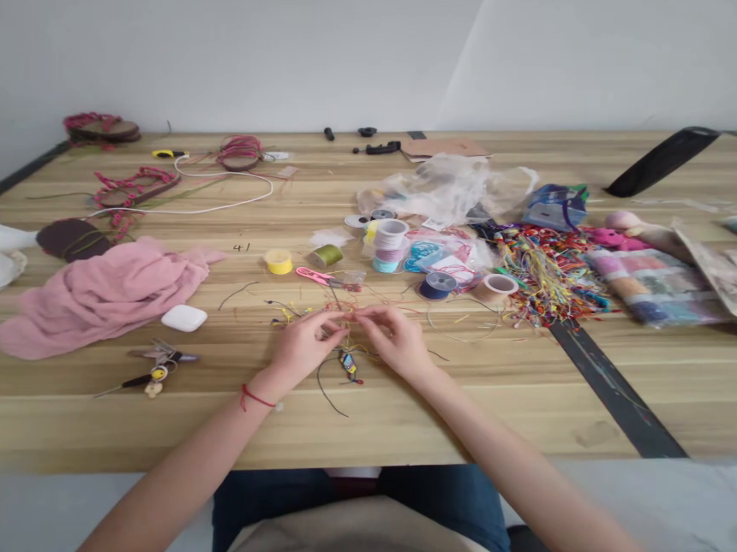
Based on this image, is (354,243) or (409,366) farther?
(354,243)

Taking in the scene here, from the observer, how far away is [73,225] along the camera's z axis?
433 millimetres

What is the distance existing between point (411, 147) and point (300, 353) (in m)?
0.910

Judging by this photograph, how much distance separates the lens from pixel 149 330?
13.77 inches

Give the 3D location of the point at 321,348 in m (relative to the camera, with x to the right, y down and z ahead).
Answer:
(-0.060, 0.119, 0.325)

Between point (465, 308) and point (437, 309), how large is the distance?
0.046 m

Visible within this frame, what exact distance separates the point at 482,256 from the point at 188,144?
0.957 metres

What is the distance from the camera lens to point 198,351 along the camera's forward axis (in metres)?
0.340

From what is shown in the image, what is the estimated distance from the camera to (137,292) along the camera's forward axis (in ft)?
1.175

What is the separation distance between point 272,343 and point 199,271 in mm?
221

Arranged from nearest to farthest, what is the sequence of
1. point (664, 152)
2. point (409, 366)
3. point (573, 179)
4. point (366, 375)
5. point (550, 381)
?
point (409, 366) < point (366, 375) < point (550, 381) < point (664, 152) < point (573, 179)

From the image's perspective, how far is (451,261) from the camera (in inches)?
20.24

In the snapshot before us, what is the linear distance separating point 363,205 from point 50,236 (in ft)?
2.011

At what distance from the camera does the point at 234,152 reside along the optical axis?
0.717 metres

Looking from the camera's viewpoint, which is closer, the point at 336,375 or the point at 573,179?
the point at 336,375

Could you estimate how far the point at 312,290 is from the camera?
1.456 feet

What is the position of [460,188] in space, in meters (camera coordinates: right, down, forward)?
(0.176, -0.229, 0.581)

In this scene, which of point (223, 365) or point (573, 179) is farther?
point (573, 179)

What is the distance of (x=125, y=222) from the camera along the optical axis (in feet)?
1.627

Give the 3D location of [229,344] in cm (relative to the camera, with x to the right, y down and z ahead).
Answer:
(-20.1, 13.2, 35.5)

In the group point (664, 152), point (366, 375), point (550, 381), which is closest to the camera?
point (366, 375)

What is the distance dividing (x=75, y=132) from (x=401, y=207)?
1.054 metres

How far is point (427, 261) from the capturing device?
514mm
